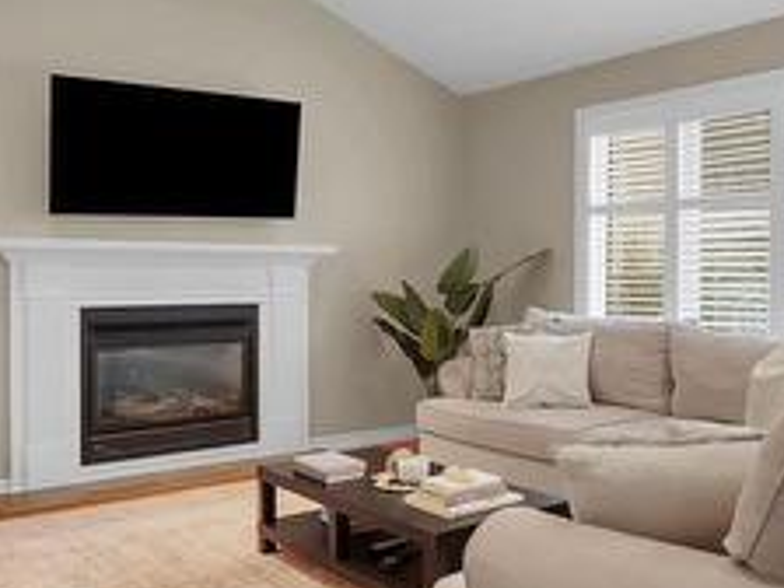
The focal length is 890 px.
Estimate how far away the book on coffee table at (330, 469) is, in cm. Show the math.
Opposite edges: (294, 466), (367, 466)
True span ≈ 29.1 cm
Span in pixels = 367 - 294 = 73 px
Distance from the camera = focal length · true span / span in pixels = 890 · 29.1 / 73 = 354.8 cm
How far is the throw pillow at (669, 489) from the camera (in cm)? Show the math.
Opposite edges: (556, 463), (754, 463)
True span ≈ 38.0 cm
Span in pixels = 754 - 556 = 198 px
Distance from the camera = focal length · true span / span in pixels = 890 · 38.0 / 198 = 170.8 cm
